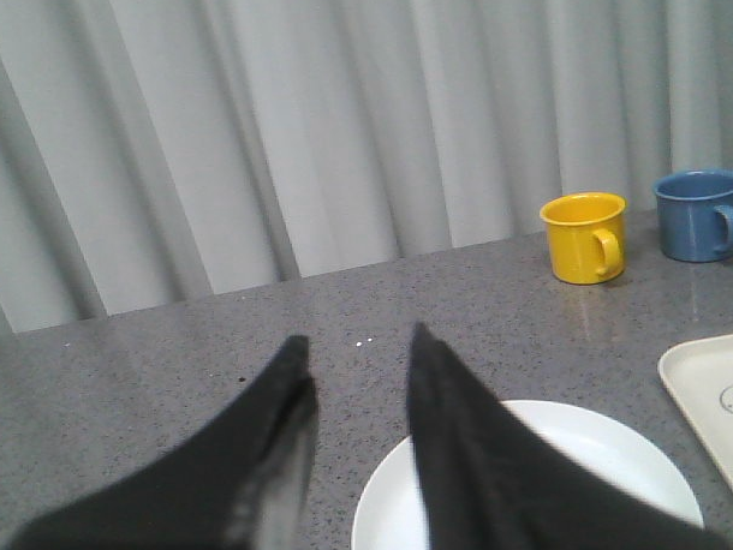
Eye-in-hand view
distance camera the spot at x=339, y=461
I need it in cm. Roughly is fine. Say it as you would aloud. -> forty-three centimetres
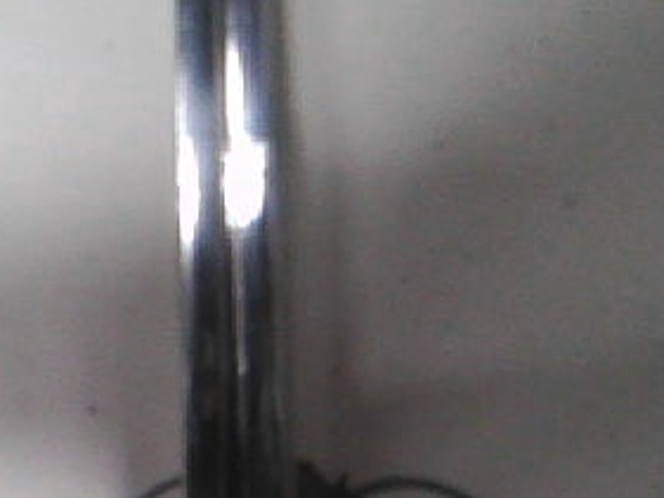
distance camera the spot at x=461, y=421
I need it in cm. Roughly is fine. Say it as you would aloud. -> thirteen centimetres
